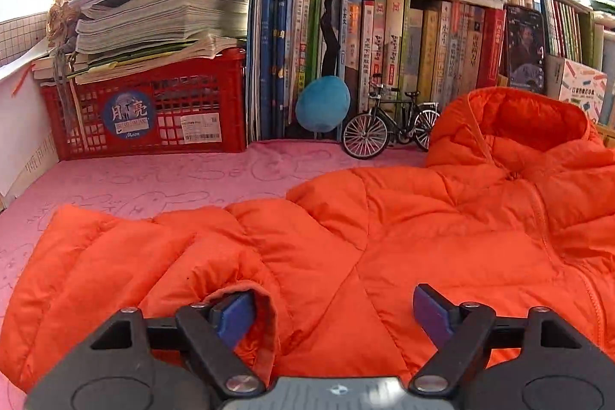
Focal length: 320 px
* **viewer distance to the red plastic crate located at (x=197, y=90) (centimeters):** 37.0
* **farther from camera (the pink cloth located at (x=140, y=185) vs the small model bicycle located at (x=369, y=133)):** small model bicycle
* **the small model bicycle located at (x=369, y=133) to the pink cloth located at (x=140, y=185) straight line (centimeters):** 29.5
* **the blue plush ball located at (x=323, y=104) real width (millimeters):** 77
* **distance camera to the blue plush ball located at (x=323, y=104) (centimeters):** 37.8
